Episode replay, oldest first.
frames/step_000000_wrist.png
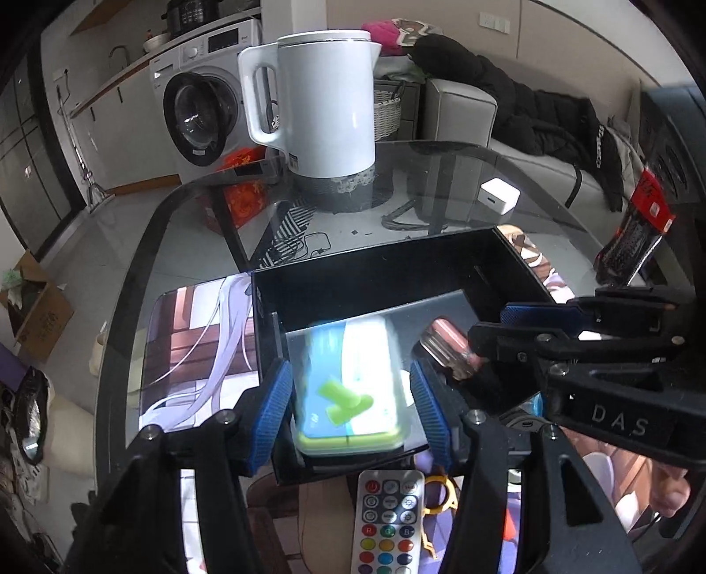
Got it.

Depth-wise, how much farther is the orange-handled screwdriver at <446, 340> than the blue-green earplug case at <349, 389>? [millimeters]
Looks like 63 mm.
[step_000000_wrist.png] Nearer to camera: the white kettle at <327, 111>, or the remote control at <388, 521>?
The remote control sits closer.
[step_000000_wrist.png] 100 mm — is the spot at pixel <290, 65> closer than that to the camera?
No.
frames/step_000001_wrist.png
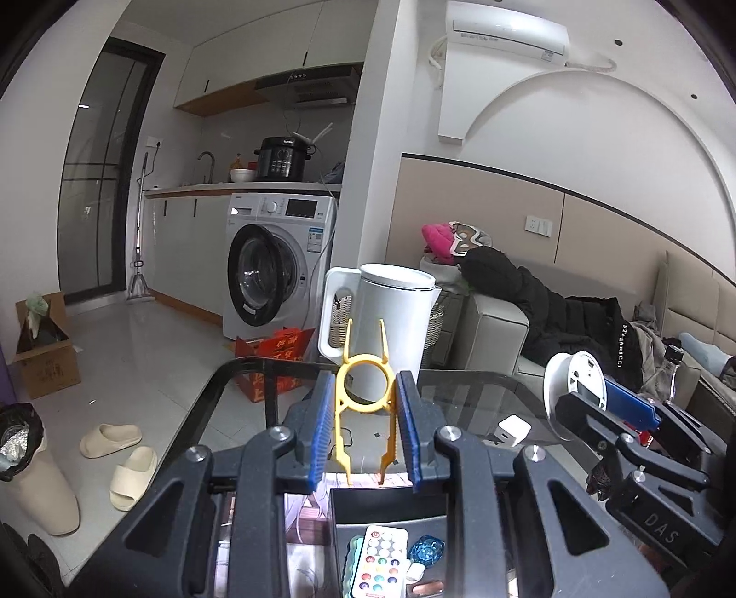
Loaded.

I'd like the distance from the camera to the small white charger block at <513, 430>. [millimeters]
The camera is 389 mm from the small white charger block at <513, 430>.
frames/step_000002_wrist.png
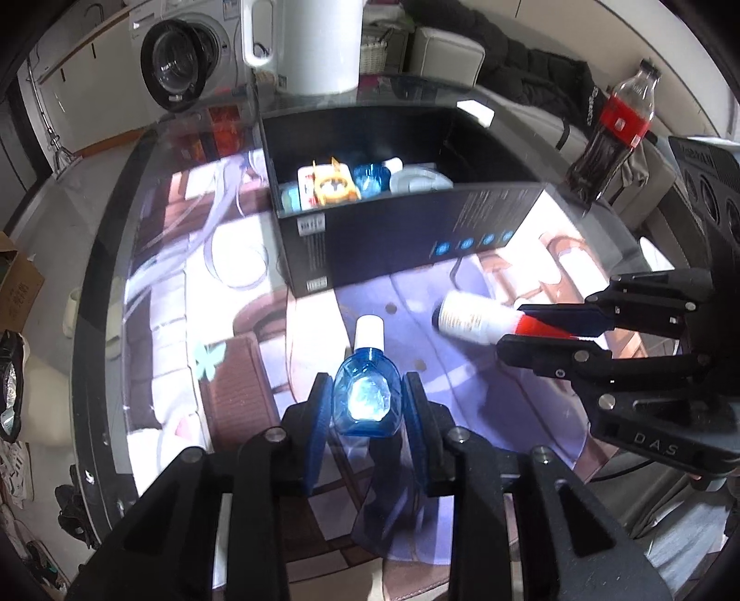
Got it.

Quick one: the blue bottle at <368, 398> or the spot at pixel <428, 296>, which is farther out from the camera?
The spot at pixel <428, 296>, I'd say.
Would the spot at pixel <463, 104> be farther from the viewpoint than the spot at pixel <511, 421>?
Yes.
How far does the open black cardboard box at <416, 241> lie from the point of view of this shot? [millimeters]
About 166 mm.
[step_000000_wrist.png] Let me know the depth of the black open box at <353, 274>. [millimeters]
177 mm.
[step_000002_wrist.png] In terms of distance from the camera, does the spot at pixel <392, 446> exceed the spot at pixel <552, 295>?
No.
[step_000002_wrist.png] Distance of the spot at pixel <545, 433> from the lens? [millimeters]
Around 149 mm.
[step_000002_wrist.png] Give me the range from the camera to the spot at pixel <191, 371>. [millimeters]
About 147 mm from the camera.
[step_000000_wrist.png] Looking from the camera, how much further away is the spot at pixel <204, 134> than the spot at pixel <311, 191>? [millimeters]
Roughly 606 mm farther from the camera.
